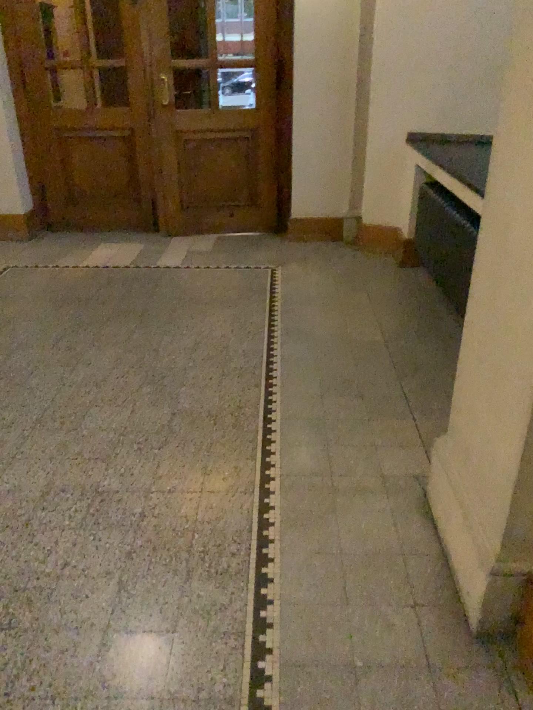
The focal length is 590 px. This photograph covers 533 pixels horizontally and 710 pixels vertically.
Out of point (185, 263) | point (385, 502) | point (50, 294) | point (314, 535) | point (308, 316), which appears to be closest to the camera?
point (314, 535)

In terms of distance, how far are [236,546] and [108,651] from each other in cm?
52

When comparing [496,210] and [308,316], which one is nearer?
[496,210]

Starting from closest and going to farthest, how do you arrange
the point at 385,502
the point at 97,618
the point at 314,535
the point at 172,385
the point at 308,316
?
the point at 97,618 → the point at 314,535 → the point at 385,502 → the point at 172,385 → the point at 308,316

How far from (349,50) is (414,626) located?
13.9 feet

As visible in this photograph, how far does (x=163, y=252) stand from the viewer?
4.97 meters

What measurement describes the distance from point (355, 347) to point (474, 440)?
1.67 metres

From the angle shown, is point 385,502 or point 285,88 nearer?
point 385,502

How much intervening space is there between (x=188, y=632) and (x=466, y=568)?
0.81m

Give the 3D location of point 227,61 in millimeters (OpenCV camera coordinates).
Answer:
(-315, -2395, 4914)

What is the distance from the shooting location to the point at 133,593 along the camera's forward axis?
5.91 ft

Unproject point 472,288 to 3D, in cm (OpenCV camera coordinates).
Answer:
(60, -17, 171)

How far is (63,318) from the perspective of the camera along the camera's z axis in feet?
12.3

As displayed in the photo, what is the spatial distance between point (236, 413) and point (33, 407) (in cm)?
96

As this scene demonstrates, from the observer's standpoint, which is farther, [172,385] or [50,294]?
[50,294]

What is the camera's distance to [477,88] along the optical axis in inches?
162

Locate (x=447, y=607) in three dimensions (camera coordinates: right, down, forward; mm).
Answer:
(539, 773, 1746)

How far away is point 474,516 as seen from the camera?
64.7 inches

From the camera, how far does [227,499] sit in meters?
2.19

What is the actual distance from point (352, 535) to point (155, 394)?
1288 millimetres

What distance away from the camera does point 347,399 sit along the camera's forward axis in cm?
282

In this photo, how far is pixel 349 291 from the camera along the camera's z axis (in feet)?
13.5

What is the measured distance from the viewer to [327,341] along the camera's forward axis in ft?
11.1
